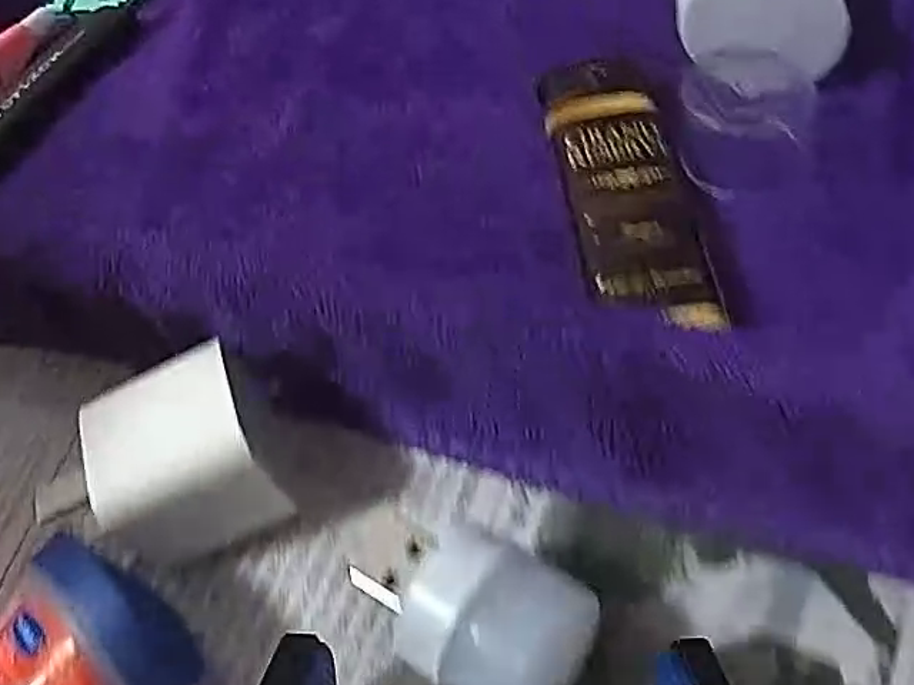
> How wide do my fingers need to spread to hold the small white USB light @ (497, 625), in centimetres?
2 cm
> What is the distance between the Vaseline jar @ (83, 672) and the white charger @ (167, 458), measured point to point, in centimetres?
4 cm
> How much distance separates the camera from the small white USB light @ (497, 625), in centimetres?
11 cm
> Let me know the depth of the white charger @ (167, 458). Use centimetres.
13 cm
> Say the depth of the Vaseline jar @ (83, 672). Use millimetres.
120 mm
